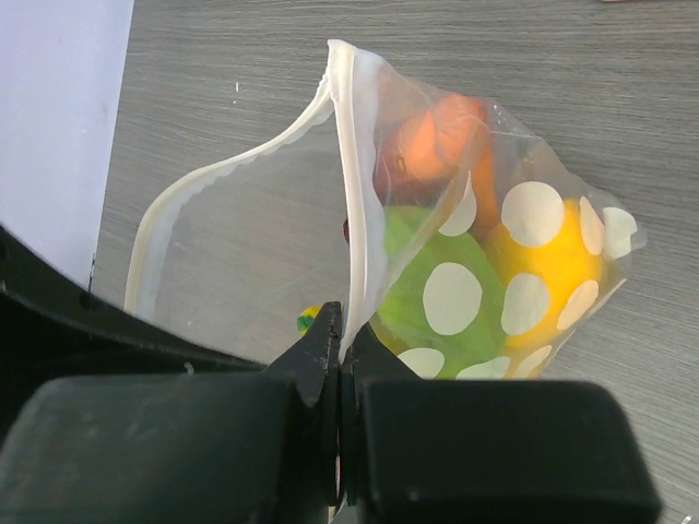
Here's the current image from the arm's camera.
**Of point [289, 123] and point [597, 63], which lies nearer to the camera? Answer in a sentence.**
The closer one is point [597, 63].

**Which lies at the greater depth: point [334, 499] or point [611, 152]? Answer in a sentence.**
Point [611, 152] is the farther one.

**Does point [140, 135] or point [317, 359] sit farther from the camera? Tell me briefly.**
Point [140, 135], by depth.

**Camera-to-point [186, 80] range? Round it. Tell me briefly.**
Estimated at 54cm.

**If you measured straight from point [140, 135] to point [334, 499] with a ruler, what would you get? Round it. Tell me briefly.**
Roughly 62cm.

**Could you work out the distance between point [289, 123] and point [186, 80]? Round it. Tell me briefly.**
19cm or so.

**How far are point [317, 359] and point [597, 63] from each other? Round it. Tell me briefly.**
approx 32cm

